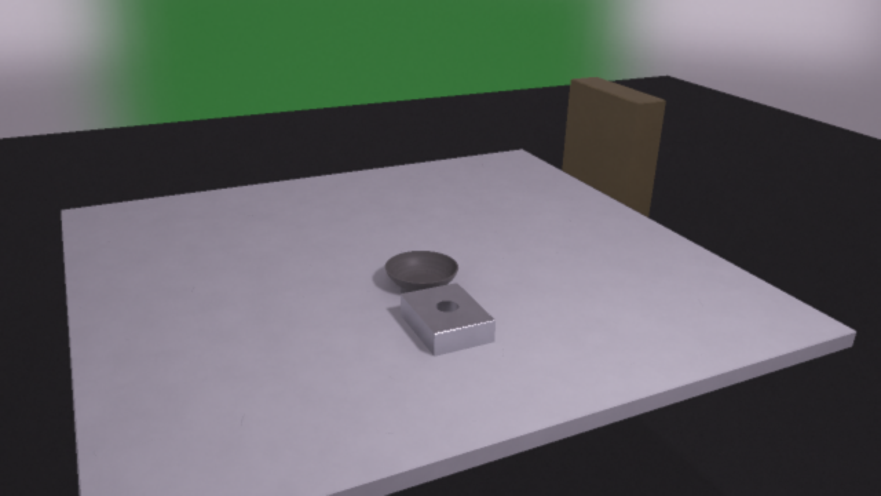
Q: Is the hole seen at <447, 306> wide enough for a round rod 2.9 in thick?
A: no
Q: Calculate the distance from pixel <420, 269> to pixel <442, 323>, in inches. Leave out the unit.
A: 9.2
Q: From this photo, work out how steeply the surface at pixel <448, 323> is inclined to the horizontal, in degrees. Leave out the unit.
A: 1
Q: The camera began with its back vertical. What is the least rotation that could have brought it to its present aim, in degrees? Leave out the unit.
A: 25
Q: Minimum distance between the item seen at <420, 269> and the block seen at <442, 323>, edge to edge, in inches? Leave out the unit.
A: 0.8
